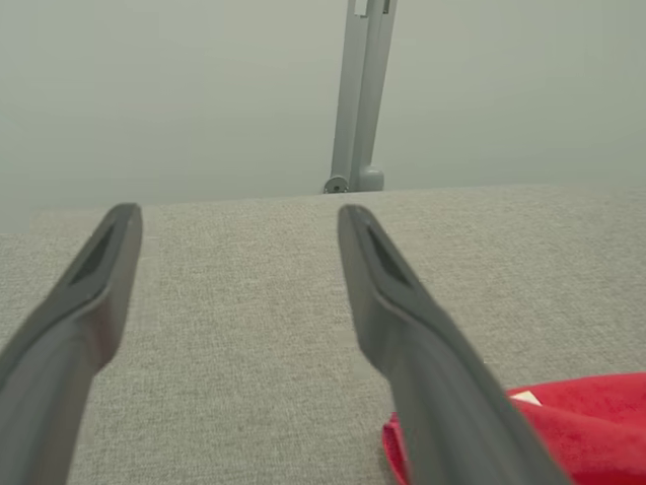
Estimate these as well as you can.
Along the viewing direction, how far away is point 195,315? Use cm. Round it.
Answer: 27
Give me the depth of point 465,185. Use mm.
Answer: 841
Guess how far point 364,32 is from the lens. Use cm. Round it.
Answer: 65
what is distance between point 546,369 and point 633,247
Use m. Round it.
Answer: 0.17
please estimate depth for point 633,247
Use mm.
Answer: 390
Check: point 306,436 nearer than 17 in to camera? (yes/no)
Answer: Yes.
